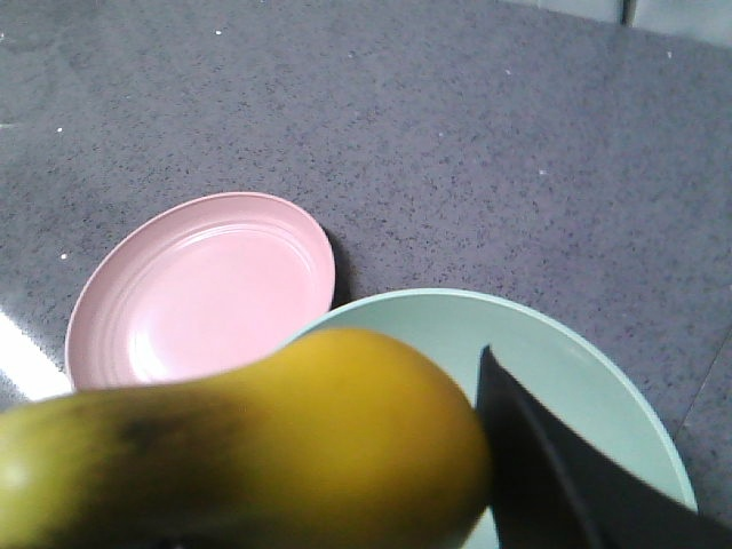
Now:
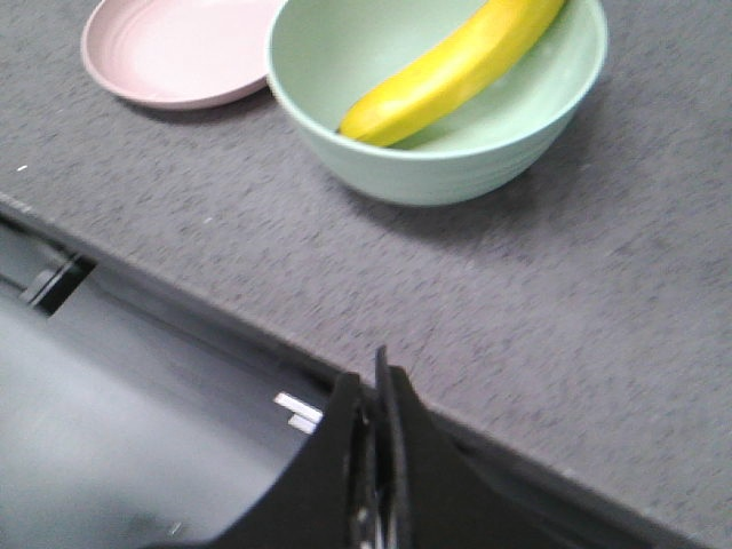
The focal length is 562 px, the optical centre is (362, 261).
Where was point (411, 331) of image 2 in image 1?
out of view
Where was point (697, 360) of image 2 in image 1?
out of view
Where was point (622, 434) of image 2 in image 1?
out of view
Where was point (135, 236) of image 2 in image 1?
out of view
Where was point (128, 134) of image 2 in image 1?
hidden
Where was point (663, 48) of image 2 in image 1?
out of view
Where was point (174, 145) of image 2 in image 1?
hidden
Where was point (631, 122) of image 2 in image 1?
out of view
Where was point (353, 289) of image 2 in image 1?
out of view
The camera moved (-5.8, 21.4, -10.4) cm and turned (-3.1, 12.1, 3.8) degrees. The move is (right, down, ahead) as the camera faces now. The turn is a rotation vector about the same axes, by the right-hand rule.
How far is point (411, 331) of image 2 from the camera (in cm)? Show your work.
Match in image 1: out of view, so can't triangulate
Depth by eye ≈ 33.6 cm
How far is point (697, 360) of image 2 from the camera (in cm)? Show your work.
Match in image 1: out of view, so can't triangulate
Depth by eye ≈ 31.4 cm
